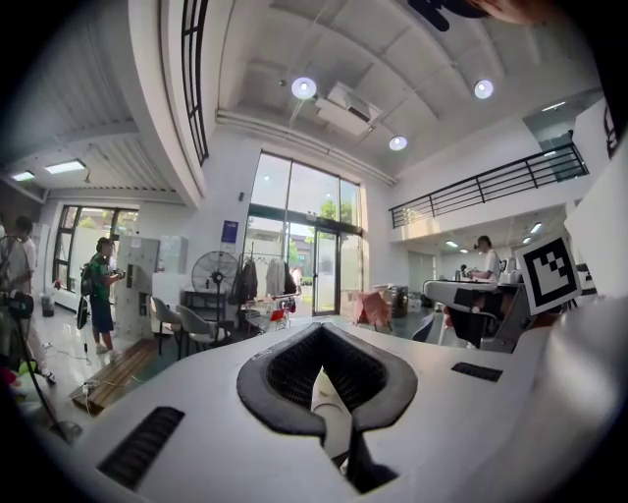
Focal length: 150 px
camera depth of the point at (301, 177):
160.9 in
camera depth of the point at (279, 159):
149.0 in
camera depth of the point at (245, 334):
89.9 in
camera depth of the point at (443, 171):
139.8 in
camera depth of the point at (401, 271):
210.2 in
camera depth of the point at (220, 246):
105.0 in
